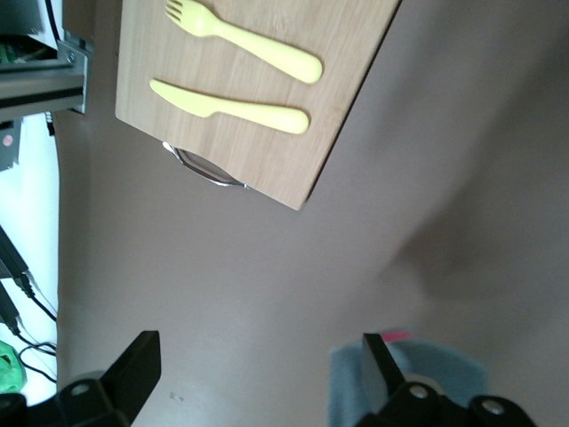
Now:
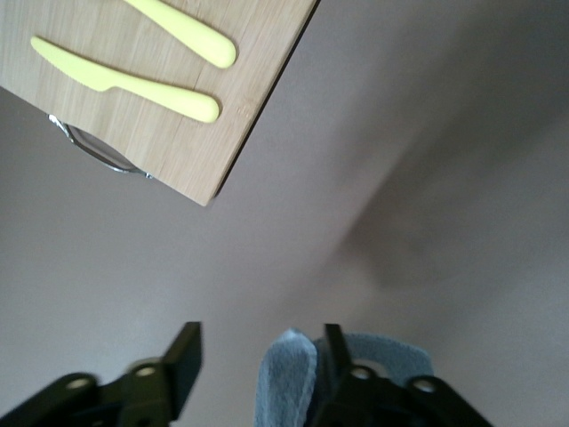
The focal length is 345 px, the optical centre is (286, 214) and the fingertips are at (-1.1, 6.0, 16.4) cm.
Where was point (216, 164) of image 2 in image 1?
[307, 170]
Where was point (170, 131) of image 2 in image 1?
[264, 145]
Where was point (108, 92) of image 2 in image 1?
[210, 117]
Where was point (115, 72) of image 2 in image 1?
[216, 99]
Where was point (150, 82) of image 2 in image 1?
[246, 104]
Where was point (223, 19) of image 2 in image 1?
[309, 39]
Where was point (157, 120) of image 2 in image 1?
[253, 136]
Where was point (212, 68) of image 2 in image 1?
[300, 84]
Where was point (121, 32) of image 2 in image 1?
[221, 64]
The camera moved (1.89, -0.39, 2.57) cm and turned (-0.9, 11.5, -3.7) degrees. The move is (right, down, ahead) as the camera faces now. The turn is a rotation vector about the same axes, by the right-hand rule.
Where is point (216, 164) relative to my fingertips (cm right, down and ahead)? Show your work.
In image 1: (307, 170)
Lens distortion: small
With the camera's turn undone = (307, 170) rotated by (0.9, -11.5, 3.7) degrees = (240, 163)
Shift in x = 240 - 216 = 24 px
Pixels from centre = 240 - 286 = -46 px
Depth = (focal length · move right - pixels from centre · move ahead) / shift = (345 · 1.89 - (-46) · 2.57) / 24 = (652.05 - (-118.22)) / 24 = 770.27 / 24 = 32.1 cm
Right of the camera = (x - centre x) · depth / focal length = (216 - 286) · 32.1 / 345 = -6.5 cm
Down from the camera = (y - centre y) · depth / focal length = (164 - 214) · 32.1 / 345 = -4.7 cm
From the fingertips = (right, down, depth) - fingertips = (-6.5, -4.7, 32.1) - (-1.1, 6.0, 16.4) = (-5.4, -10.7, 15.7) cm
Between the fingers? no
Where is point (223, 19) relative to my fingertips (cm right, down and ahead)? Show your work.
In image 1: (309, 39)
Lens distortion: small
With the camera's turn undone = (309, 39) rotated by (0.9, -11.5, 3.7) degrees = (251, 31)
Shift in x = 251 - 223 = 28 px
Pixels from centre = 251 - 286 = -35 px
Depth = (focal length · move right - pixels from centre · move ahead) / shift = (345 · 1.89 - (-35) · 2.57) / 28 = (652.05 - (-89.95)) / 28 = 742 / 28 = 26.5 cm
Right of the camera ≈ -4.9 cm
Down from the camera ≈ -15.2 cm
From the fingertips = (right, down, depth) - fingertips = (-4.9, -15.2, 26.5) - (-1.1, 6.0, 16.4) = (-3.8, -21.2, 10.1) cm
Between the fingers? no
